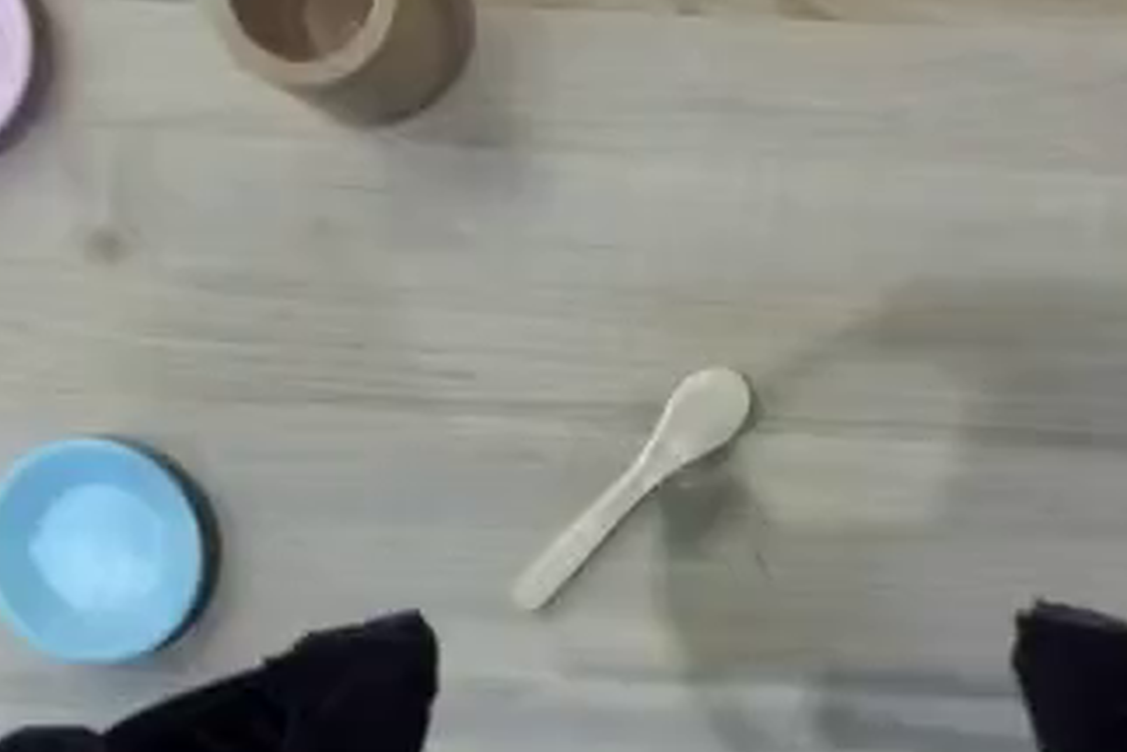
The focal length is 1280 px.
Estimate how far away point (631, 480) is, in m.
0.439
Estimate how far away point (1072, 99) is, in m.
0.420
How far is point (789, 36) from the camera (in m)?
0.422
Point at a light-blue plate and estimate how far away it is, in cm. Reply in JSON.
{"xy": [96, 536], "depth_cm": 45.0}
